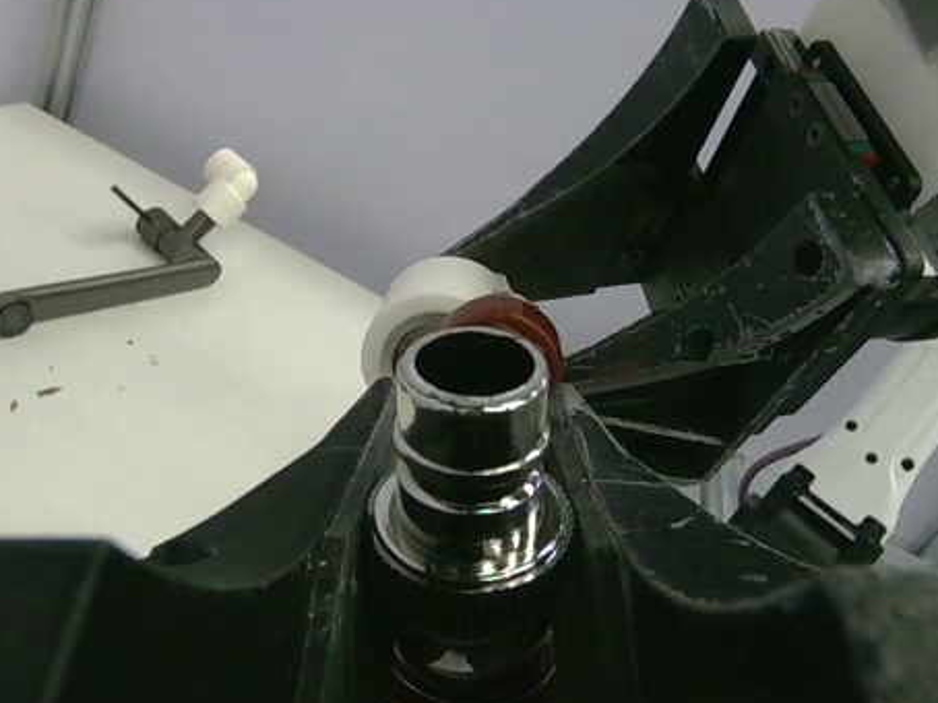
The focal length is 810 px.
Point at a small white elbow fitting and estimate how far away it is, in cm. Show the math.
Location: (441, 284)
Edges: (361, 347), (480, 264)
Apparent span = sqrt((480 - 361)**2 + (347 - 264)**2) = 145 px
Physical span ~ 3.7 cm
Distance = focal length * physical span / apparent span = 810 * 3.7 / 145 = 20.7 cm
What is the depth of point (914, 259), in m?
0.158
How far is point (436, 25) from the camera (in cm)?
74.8
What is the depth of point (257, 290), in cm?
70.9
